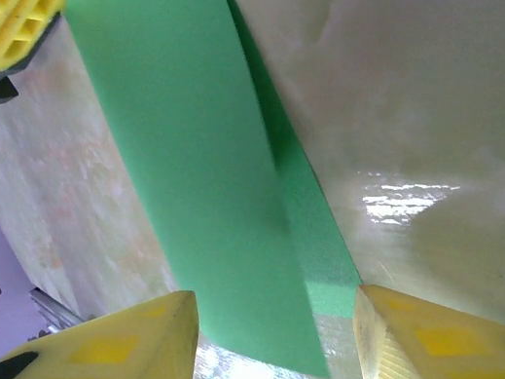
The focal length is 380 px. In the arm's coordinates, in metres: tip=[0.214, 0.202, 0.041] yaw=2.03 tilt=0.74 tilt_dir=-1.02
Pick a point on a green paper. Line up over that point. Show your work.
Green paper: at (150, 15)
Where the gripper would land: (341, 243)
Offset right in the image ≈ -0.077 m
Offset up in the image ≈ 0.058 m
Image right, in the arm's axes = (cos(yaw), sin(yaw)) = (cos(2.03), sin(2.03)) = (-0.443, 0.896)
Image up, in the arm's axes = (-sin(yaw), cos(yaw)) = (-0.896, -0.443)
Move = offset right · image right + offset up · image up = -0.077 · (-0.443, 0.896) + 0.058 · (-0.896, -0.443) = (-0.018, -0.095) m
New position = tip + move = (0.214, 0.202) + (-0.018, -0.095) = (0.196, 0.107) m
Length of the move = √((-0.018)² + (-0.095)²) = 0.097 m
Already lined up (within 0.02 m)? 0.097 ≥ 0.02, so no
